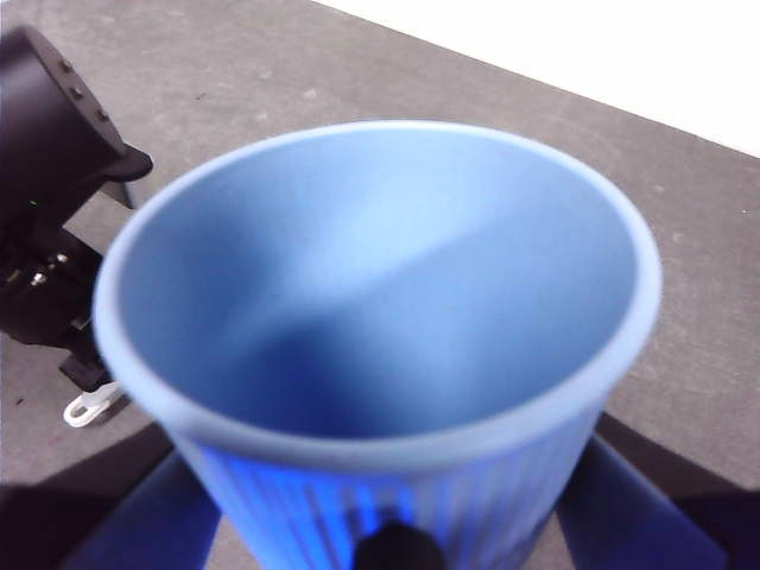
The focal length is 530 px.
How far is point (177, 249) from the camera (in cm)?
9.9
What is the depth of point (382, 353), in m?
0.142
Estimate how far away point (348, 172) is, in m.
0.118
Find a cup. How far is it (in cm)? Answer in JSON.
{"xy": [378, 323], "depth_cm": 13.8}
